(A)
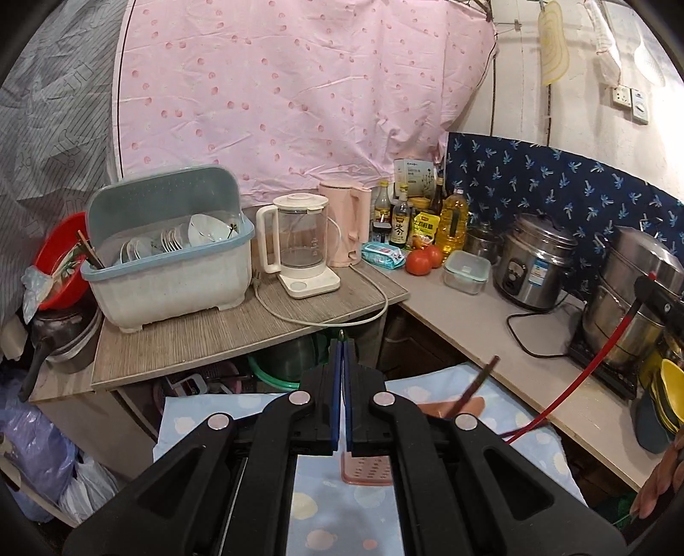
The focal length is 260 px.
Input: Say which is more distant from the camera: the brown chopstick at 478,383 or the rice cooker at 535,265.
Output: rice cooker
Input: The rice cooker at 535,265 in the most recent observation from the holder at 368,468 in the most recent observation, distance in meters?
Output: 0.674
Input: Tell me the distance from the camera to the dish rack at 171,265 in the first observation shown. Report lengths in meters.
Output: 0.425
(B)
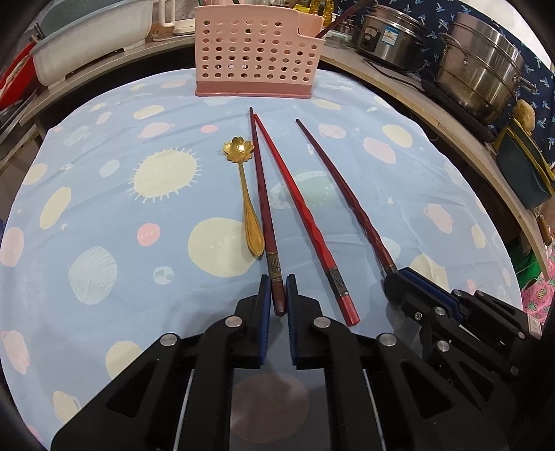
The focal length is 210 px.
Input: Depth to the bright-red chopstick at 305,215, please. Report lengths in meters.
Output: 0.156
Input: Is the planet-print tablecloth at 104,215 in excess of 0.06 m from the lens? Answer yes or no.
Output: yes
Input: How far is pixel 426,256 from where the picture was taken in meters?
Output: 0.155
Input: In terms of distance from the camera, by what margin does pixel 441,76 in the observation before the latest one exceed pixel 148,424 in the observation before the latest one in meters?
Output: 0.312
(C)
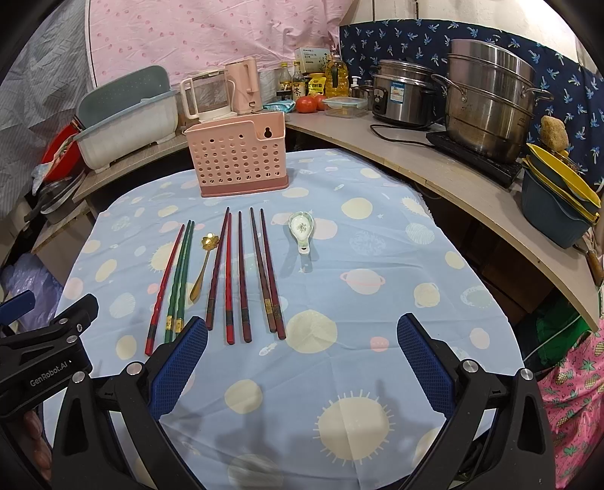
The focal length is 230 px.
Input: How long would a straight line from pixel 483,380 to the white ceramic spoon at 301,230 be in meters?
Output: 0.309
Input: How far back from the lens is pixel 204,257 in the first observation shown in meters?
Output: 0.458
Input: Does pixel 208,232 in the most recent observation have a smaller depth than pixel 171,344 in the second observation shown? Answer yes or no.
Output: no
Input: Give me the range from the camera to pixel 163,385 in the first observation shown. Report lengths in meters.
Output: 0.615
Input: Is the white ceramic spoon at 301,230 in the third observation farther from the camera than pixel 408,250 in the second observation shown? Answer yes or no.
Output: yes
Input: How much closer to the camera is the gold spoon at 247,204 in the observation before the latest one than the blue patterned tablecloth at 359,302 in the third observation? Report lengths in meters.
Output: 0.095
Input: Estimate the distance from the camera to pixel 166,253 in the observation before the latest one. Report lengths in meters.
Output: 0.128
